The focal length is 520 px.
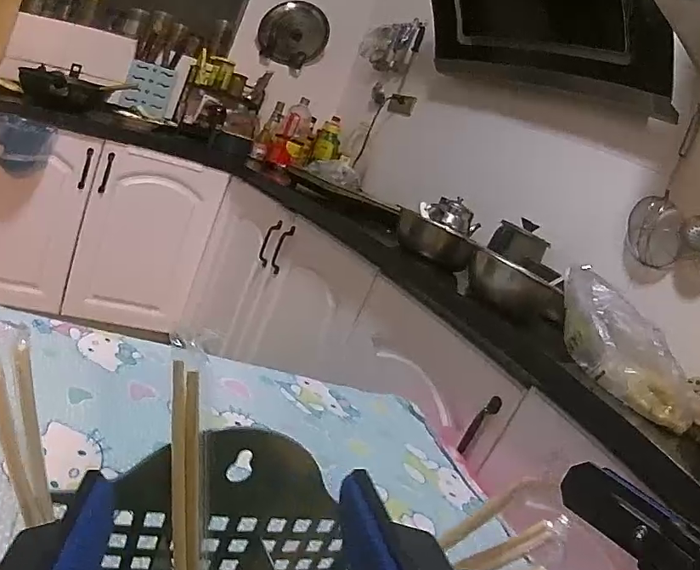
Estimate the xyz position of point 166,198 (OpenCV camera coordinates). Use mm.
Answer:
(-539, -269, 1493)

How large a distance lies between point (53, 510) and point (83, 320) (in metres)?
1.54

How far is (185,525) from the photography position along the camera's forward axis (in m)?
0.18

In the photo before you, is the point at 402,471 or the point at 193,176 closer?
the point at 402,471

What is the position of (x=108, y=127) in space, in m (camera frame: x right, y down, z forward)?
(-0.656, -0.470, 1.332)

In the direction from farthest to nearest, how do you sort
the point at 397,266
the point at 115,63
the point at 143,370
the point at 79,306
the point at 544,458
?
the point at 115,63
the point at 79,306
the point at 397,266
the point at 544,458
the point at 143,370

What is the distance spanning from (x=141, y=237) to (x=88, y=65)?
781mm

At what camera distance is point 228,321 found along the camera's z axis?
1.42 metres

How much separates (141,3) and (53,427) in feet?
6.42

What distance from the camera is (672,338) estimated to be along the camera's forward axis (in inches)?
38.74

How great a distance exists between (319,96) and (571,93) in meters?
1.15

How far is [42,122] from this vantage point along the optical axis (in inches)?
47.70

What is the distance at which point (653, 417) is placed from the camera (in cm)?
55.9

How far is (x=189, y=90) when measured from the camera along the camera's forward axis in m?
1.87

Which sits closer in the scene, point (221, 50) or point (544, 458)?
point (544, 458)

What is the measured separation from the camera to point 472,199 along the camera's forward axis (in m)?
1.53

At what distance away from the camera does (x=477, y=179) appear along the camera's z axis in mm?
1531

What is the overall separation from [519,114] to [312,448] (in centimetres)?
127.2

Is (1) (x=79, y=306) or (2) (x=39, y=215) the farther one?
(1) (x=79, y=306)

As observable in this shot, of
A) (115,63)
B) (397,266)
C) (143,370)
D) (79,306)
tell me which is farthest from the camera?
(115,63)

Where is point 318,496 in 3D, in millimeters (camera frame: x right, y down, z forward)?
(-12, 99, 233)

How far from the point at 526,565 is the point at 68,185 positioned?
4.876 feet

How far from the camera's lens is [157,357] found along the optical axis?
54.7 centimetres
